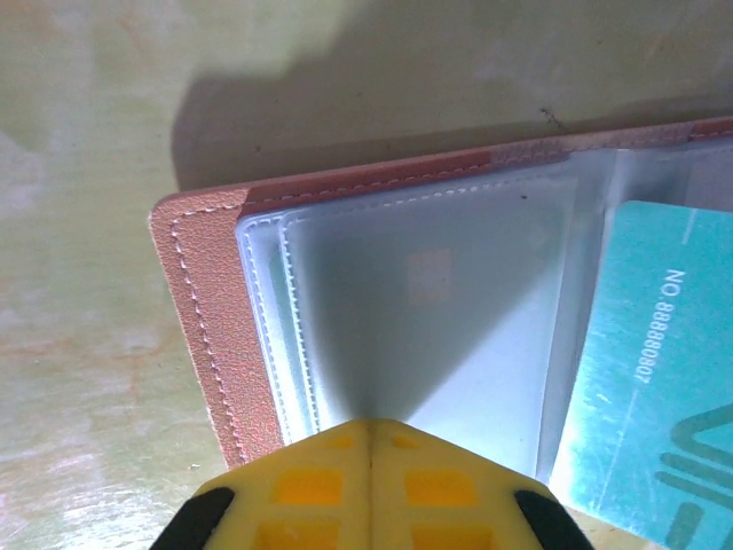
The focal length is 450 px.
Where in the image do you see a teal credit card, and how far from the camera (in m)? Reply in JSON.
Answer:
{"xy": [653, 378], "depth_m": 0.091}

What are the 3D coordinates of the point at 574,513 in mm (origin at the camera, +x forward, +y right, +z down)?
(143, 67, 77)

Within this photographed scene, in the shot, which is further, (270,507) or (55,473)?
(55,473)

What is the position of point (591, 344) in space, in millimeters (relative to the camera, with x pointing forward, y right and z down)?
(97, 49, 15)

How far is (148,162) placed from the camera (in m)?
0.072

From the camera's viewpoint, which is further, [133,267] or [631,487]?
[631,487]

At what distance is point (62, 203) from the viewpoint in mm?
71

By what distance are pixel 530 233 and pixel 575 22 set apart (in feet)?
0.123

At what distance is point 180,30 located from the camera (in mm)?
65

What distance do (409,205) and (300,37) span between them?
0.103ft

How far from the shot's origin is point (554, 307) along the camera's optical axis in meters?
0.093

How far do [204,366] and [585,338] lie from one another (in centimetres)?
8.0

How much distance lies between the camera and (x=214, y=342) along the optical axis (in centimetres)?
8.1

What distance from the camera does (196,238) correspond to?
0.237ft

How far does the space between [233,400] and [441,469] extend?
0.042 metres

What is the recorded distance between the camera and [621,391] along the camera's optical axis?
0.317 feet

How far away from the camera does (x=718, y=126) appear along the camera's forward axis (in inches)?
3.48
